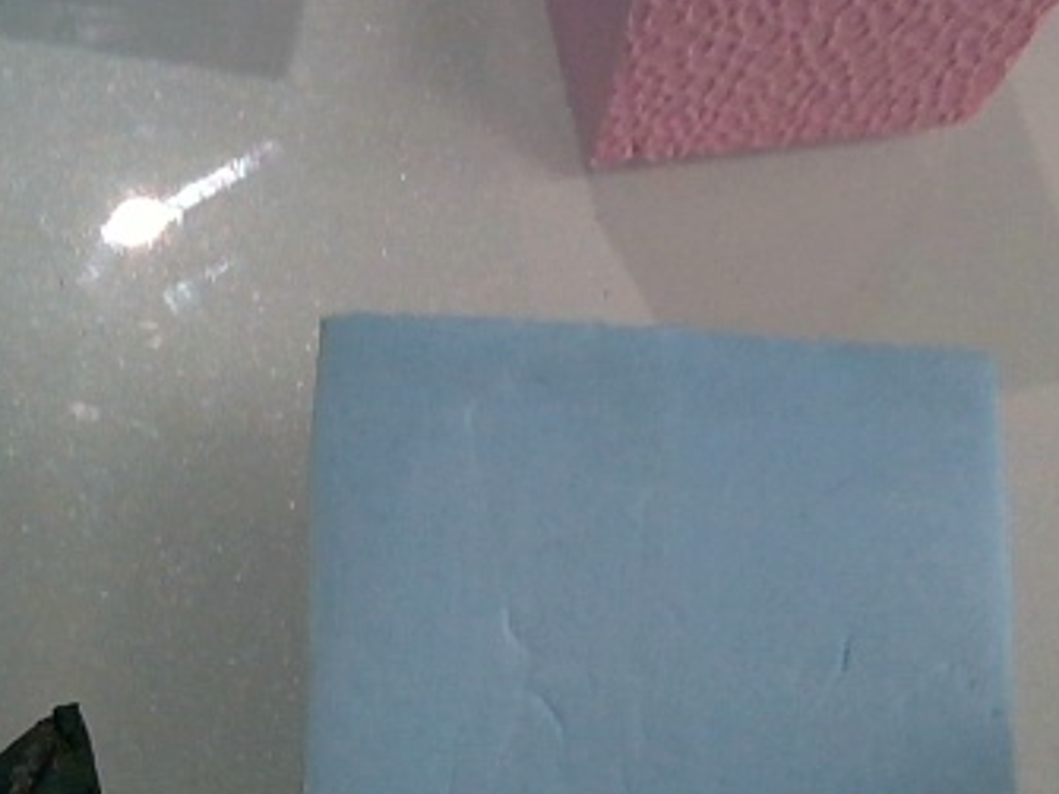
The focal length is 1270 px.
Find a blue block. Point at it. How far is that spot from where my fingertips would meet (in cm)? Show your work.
Where the fingertips would meet: pixel (571, 695), depth ≈ 10.2 cm
Blue block: pixel (659, 605), depth ≈ 9.7 cm
Ahead = object depth − fingertip depth = 9.7 − 10.2 = -0.5 cm
Right of the fingertips ≈ 0.6 cm
Down from the fingertips ≈ -0.8 cm
Straight-line distance = √(ahead² + right² + down²) = √((-0.5)² + 0.6² + (-0.8)²) = 1.1 cm
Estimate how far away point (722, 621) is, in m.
0.097
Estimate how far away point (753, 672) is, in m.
0.096
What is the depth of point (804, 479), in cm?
10.1
